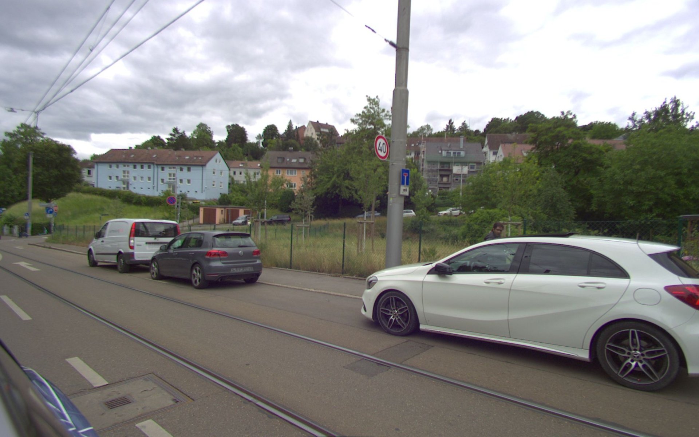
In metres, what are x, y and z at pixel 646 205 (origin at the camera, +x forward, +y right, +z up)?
(35.46, 29.51, 1.07)

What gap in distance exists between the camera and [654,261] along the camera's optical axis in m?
3.51

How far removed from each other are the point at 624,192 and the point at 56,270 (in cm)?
4666

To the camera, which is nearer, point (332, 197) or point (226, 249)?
point (226, 249)

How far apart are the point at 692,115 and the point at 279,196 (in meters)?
62.3

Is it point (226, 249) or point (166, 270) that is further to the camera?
point (166, 270)

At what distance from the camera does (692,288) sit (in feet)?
10.7

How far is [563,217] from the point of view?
36.2 m

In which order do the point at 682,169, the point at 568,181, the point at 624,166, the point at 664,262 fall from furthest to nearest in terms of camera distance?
the point at 568,181 > the point at 624,166 > the point at 682,169 > the point at 664,262

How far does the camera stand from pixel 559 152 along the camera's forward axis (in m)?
42.8

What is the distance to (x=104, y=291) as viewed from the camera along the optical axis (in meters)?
8.83

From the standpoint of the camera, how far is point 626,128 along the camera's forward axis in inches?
2182

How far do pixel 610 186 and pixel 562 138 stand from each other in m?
8.35

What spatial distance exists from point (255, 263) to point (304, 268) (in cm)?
285

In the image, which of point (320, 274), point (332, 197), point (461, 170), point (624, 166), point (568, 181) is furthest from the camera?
point (461, 170)

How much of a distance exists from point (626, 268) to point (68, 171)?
78.0 meters

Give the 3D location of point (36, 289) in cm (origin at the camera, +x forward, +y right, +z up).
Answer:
(935, -792, -180)

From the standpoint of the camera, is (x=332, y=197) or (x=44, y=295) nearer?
(x=44, y=295)

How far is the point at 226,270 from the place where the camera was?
29.6 feet

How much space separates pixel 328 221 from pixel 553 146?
29.5 m

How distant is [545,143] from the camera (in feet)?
150

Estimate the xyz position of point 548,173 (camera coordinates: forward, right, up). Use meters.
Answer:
(37.62, 21.21, 4.40)

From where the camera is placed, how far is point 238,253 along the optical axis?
9.37 metres
